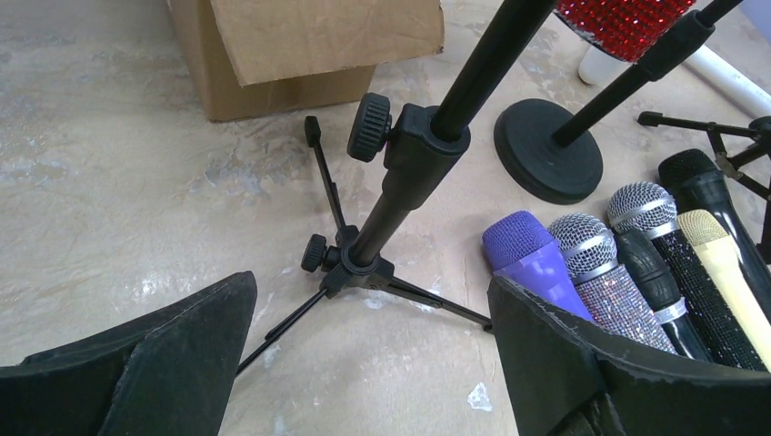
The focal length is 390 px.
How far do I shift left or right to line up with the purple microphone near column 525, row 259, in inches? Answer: I need to move sideways to line up with the purple microphone near column 525, row 259, and the move is 3.7 in right.
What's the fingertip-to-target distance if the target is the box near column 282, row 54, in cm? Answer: Measured from the fingertips, the box near column 282, row 54 is 11.6 cm away.
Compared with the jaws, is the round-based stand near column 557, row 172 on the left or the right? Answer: Measured against the claw, the round-based stand near column 557, row 172 lies right.
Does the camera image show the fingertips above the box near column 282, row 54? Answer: No.
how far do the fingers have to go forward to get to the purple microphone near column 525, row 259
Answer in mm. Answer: The along-axis distance from the fingertips to the purple microphone near column 525, row 259 works out to 70 mm.
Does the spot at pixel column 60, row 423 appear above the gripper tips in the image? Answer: No.
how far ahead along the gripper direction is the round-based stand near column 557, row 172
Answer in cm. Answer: Along the gripper's pointing direction, the round-based stand near column 557, row 172 lies ahead of the fingertips by 17.7 cm.
